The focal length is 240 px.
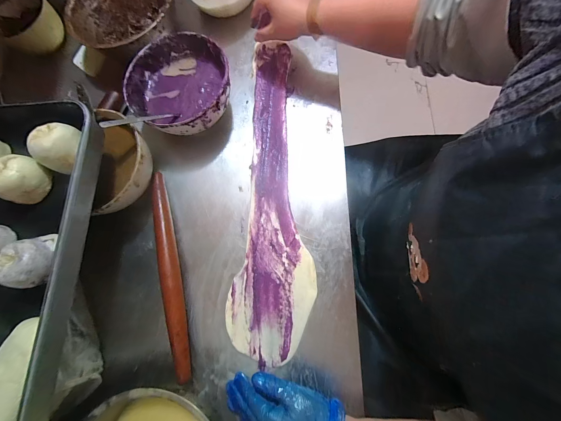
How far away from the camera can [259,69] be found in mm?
470

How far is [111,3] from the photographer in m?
0.531

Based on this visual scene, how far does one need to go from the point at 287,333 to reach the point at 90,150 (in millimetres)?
403

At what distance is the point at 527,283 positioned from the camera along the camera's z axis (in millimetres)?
161

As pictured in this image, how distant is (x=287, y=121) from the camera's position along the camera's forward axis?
1.447ft

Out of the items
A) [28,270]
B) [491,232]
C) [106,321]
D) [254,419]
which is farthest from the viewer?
[106,321]

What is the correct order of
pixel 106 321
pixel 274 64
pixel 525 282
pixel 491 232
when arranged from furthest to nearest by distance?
pixel 274 64, pixel 106 321, pixel 491 232, pixel 525 282

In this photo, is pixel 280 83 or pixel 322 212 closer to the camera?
pixel 322 212

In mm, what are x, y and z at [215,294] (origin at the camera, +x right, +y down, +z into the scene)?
(-109, 139, 390)

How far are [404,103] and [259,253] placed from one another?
2.279 ft

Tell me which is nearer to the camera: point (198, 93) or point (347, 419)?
point (347, 419)

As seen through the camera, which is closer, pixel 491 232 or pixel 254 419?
pixel 491 232

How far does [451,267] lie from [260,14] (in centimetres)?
48.2

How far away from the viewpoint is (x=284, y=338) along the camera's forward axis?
1.191 ft

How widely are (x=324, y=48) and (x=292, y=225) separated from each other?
0.362 metres

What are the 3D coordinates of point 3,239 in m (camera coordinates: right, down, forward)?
(-0.376, 0.039, 0.319)

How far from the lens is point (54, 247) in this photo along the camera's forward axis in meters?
0.302

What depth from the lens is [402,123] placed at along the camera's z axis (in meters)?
0.786

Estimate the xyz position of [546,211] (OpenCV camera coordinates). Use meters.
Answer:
(0.174, 0.001, 0.155)

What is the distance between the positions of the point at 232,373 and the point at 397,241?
0.316 m

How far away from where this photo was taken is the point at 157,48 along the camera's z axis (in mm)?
418

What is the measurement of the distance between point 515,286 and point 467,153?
109 millimetres

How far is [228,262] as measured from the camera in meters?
0.402
